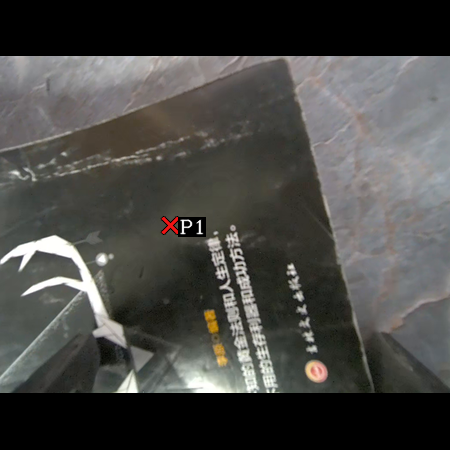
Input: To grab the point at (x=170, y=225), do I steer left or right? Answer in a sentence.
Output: From the hand's current position, the point at (x=170, y=225) is to the left.
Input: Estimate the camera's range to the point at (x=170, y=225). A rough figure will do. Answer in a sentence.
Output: The distance between the camera and the point at (x=170, y=225) comes out to 0.09 m.
